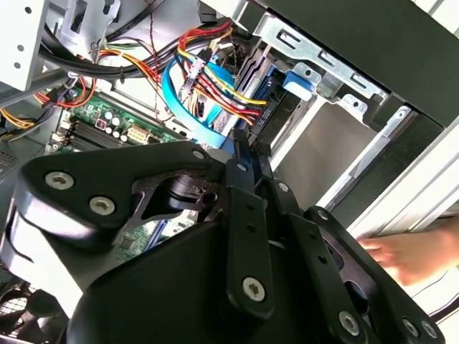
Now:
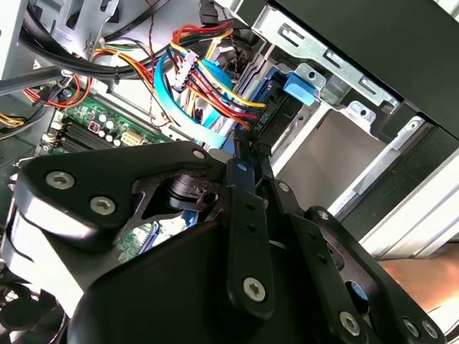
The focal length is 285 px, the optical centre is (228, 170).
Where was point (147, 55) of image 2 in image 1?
[150, 54]
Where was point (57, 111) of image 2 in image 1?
[64, 111]
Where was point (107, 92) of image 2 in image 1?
[111, 89]
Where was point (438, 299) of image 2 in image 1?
[432, 270]
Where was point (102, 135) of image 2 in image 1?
[109, 131]
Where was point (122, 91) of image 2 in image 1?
[127, 88]
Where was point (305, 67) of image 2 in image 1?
[301, 65]
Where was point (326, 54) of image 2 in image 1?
[321, 55]
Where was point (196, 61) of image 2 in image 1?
[203, 67]
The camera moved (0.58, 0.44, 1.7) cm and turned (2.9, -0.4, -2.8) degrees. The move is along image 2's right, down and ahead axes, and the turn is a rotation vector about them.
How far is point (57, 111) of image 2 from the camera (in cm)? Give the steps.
In image 1: (64, 111)
Lens distortion: small
With the camera's turn undone = (64, 111) rotated by (-2.9, 0.4, 2.8) degrees = (71, 118)
Shift in x = 71 - 57 = 14 px
Pixels from centre = 71 - 228 = -157 px
Depth = (focal length · move right - pixels from centre · move ahead) / shift = (285 · 0.58 - (-157) · 1.7) / 14 = (165.3 - (-266.9)) / 14 = 432.2 / 14 = 30.9 cm
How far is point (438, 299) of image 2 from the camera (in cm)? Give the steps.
In image 1: (432, 270)
Lens distortion: small
With the camera's turn undone = (432, 270) rotated by (-2.9, 0.4, 2.8) degrees = (434, 297)
Shift in x = 434 - 438 = -4 px, too small to triangulate
Estimated depth ≈ 38.1 cm
